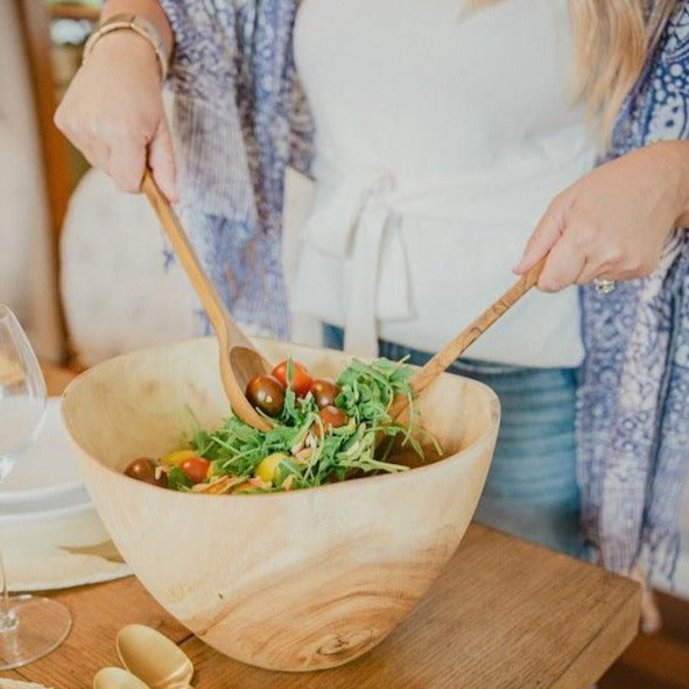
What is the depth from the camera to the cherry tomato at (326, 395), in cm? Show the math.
Opposite edges: (321, 379), (321, 408)
Actual span parallel to the image plane ≈ 2.5 cm
Span in pixels = 408 - 379 = 29 px
Focal length ≈ 950 px
Distance = focal length * actual span / span in pixels = 950 * 2.5 / 29 = 81.9 cm
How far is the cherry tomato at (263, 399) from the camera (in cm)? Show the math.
Opposite edges: (269, 375), (269, 417)
Actual span parallel to the image plane ≈ 3.7 cm
Span in pixels = 417 - 375 = 42 px
Distance = focal length * actual span / span in pixels = 950 * 3.7 / 42 = 83.7 cm
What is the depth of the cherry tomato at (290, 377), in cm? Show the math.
Opposite edges: (275, 366), (310, 389)
Actual span parallel to the image plane ≈ 3.8 cm
Span in pixels = sqrt((310 - 275)^2 + (389 - 366)^2) = 42 px
Distance = focal length * actual span / span in pixels = 950 * 3.8 / 42 = 86.0 cm
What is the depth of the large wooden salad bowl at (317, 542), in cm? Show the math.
Opposite edges: (64, 422), (499, 422)
Actual span parallel to the image plane ≈ 30.2 cm
Span in pixels = 499 - 64 = 435 px
Distance = focal length * actual span / span in pixels = 950 * 30.2 / 435 = 66.0 cm
